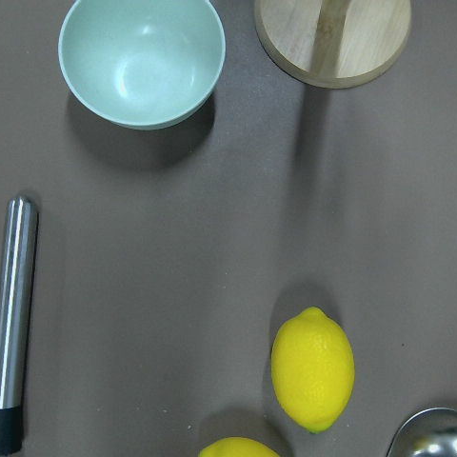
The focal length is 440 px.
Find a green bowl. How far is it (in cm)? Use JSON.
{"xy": [141, 61], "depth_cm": 40.5}
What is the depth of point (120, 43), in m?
0.40
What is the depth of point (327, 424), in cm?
32.3
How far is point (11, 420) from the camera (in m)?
0.35
